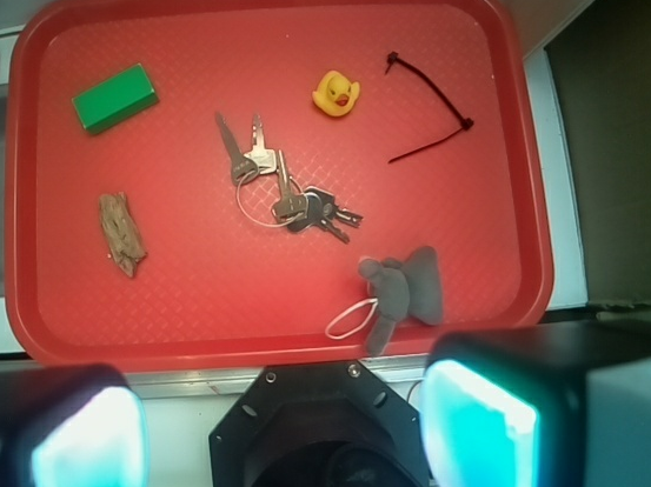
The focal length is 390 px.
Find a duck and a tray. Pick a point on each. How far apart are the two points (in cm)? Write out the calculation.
Duck: at (338, 92), depth ≈ 29.1 cm
Tray: at (34, 260), depth ≈ 27.9 cm
Difference in the image plane ≈ 25.9 cm
Depth difference = 29.1 - 27.9 = 1.2 cm
Total distance = √(difference in the image plane² + depth difference²) = √(25.9² + 1.2²) = 25.9 cm
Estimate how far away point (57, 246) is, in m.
0.281
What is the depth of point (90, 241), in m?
0.282
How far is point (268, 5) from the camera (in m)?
0.300
